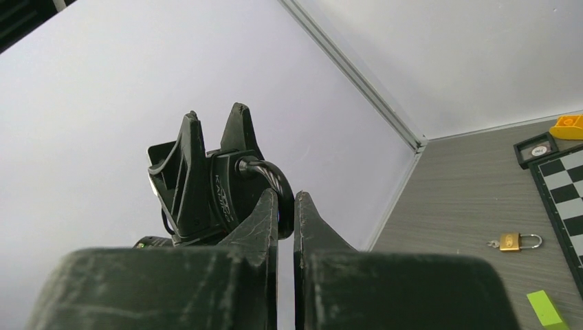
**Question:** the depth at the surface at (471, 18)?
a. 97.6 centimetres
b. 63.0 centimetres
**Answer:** b

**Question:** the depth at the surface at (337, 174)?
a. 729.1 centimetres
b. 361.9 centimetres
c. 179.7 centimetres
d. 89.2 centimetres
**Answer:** d

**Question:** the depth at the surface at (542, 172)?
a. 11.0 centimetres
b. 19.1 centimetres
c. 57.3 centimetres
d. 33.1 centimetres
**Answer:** c

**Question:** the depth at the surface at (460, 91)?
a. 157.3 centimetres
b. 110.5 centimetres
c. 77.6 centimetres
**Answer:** c

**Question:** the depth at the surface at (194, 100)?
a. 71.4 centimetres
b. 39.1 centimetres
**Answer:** a

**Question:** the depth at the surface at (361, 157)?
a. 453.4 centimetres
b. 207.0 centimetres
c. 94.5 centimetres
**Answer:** c

